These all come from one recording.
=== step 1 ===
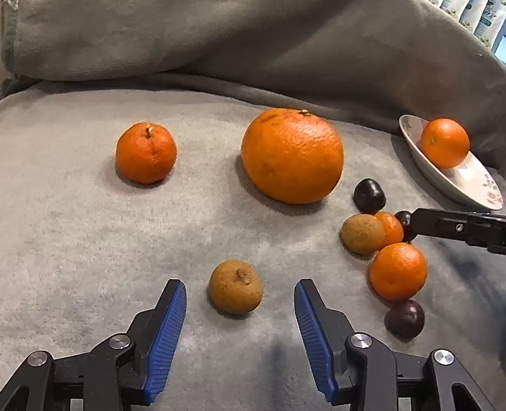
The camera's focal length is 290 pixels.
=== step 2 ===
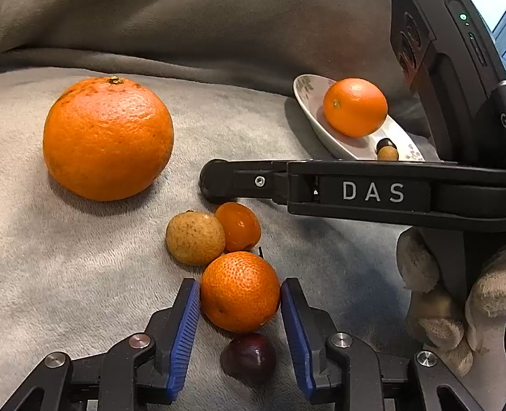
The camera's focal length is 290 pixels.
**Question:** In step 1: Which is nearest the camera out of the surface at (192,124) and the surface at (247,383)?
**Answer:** surface at (247,383)

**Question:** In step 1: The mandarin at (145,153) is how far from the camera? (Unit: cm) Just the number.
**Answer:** 16.8

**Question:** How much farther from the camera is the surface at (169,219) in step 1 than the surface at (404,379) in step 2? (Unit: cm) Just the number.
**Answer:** 10.1

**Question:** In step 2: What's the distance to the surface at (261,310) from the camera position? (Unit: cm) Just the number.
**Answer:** 11.2

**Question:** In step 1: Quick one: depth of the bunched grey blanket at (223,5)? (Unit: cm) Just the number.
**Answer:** 21.5

